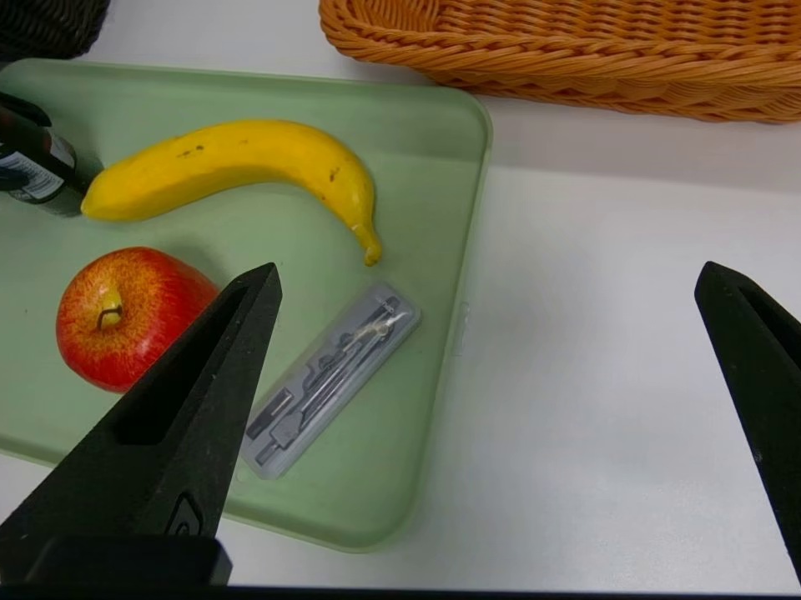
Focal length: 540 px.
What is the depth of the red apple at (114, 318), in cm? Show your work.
Physical size ≈ 7.3 cm
Edges: (69, 367), (173, 257)
Size in the image = √((173 − 69)² + (367 − 257)²) = 151 px
Depth = focal length × physical size ÷ size in the image = 540 × 7.3 ÷ 151 = 26.1 cm
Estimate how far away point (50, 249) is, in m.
0.369
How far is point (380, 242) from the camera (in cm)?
32.5
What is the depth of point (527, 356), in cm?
29.5
